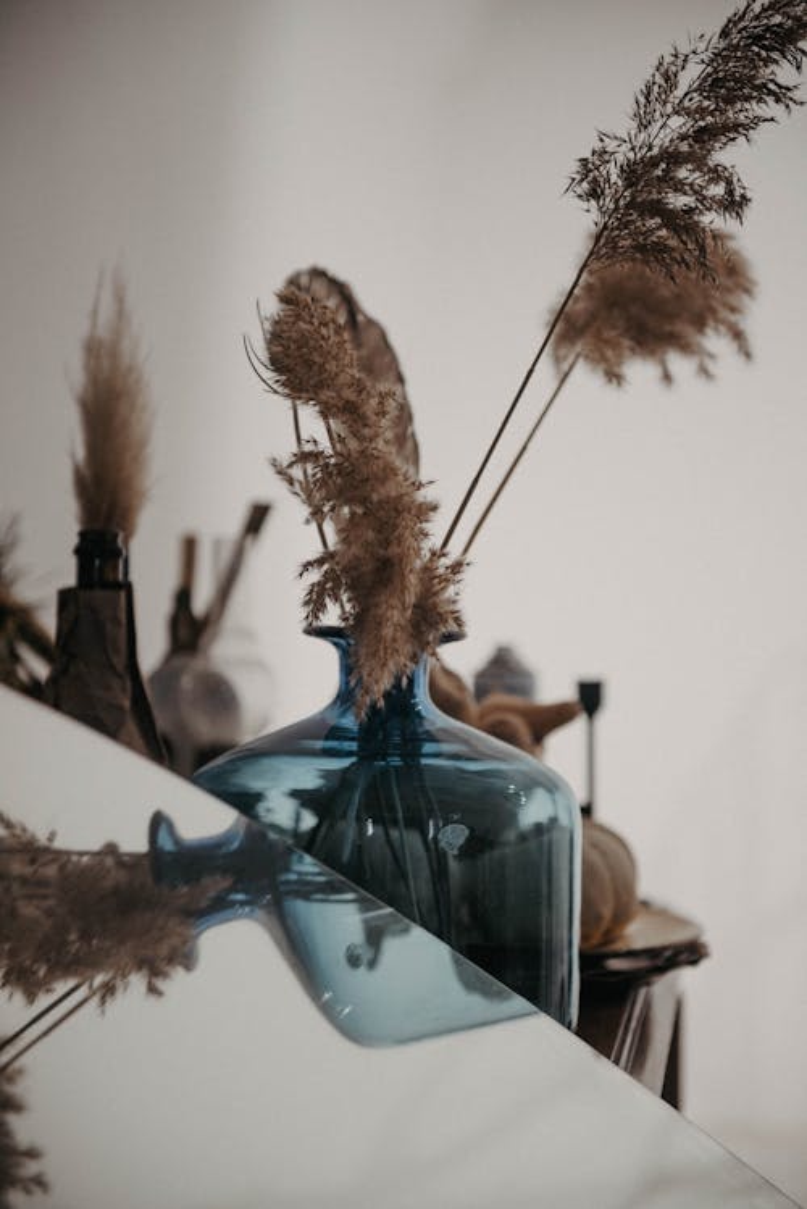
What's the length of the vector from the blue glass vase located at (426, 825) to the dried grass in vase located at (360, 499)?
Measured in 3D, the distance from the blue glass vase located at (426, 825) to the dried grass in vase located at (360, 499) is 184 mm.
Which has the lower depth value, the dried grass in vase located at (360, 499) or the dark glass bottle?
Between the dried grass in vase located at (360, 499) and the dark glass bottle, the lens is nearest to the dried grass in vase.
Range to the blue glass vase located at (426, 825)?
The camera depth at the blue glass vase located at (426, 825) is 1007 mm.
